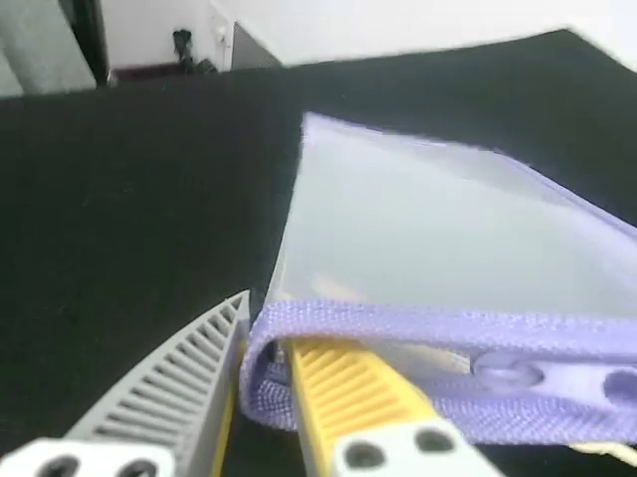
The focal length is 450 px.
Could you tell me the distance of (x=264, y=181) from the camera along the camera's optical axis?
267 millimetres

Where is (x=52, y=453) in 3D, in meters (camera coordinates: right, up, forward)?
(-0.039, -0.034, 0.069)

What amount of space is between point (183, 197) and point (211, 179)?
0.070 ft

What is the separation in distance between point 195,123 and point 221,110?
0.02 m

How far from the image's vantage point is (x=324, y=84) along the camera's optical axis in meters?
0.34

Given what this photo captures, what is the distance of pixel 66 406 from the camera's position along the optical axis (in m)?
0.17

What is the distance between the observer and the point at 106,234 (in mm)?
226

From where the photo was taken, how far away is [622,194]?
0.31 m

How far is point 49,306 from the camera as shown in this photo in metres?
0.20

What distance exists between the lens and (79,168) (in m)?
0.25

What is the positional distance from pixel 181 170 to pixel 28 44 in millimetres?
233

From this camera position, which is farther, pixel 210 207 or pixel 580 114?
pixel 580 114

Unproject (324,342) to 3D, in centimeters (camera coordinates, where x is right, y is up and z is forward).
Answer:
(0.4, -2.6, 10.9)

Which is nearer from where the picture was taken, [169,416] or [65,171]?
[169,416]

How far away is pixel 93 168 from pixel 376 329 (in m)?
0.21

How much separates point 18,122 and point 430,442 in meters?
0.29

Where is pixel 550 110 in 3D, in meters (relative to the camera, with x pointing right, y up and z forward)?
(0.202, 0.101, 0.376)

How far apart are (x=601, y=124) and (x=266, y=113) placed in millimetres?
279

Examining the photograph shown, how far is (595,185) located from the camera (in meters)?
0.31

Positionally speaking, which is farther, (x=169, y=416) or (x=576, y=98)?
(x=576, y=98)

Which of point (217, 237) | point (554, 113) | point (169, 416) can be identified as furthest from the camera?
point (554, 113)

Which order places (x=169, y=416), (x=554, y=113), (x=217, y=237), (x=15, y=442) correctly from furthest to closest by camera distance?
1. (x=554, y=113)
2. (x=217, y=237)
3. (x=15, y=442)
4. (x=169, y=416)

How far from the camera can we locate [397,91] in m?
0.35
